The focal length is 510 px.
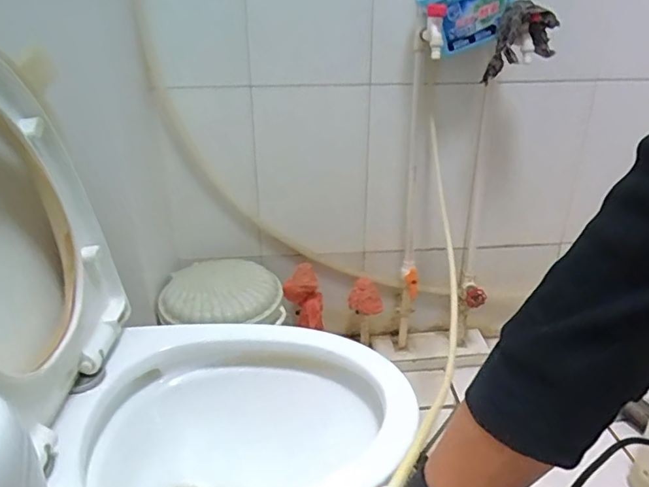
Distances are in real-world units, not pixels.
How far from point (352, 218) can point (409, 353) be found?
37.1 cm

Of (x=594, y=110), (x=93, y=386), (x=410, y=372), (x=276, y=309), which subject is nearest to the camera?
(x=93, y=386)

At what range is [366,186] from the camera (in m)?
1.267

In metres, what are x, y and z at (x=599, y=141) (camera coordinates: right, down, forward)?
(0.634, -0.235, 1.160)

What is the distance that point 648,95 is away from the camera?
1123mm

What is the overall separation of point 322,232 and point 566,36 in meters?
0.692

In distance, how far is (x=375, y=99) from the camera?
1.119 meters

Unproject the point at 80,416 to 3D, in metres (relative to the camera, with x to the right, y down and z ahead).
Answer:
(-0.323, 0.228, 0.680)

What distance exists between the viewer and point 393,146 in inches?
49.35

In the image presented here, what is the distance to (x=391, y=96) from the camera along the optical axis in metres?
1.155

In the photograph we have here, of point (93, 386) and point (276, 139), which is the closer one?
point (93, 386)

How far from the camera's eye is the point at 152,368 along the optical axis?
0.754 metres

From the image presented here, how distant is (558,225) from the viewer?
124.4 cm

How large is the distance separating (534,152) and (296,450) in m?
0.824

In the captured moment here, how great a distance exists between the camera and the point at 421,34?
37.49 inches

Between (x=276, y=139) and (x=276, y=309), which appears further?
(x=276, y=139)

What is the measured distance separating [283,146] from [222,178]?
40.1 cm

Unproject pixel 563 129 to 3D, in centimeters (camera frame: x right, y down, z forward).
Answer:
(53.8, -25.6, 113.6)

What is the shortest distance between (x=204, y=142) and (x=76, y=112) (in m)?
0.422

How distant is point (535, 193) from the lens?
119.3 cm

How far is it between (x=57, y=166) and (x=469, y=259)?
35.56 inches

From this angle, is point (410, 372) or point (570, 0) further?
point (410, 372)

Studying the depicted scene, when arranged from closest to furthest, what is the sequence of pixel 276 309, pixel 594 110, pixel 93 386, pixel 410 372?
1. pixel 93 386
2. pixel 276 309
3. pixel 594 110
4. pixel 410 372
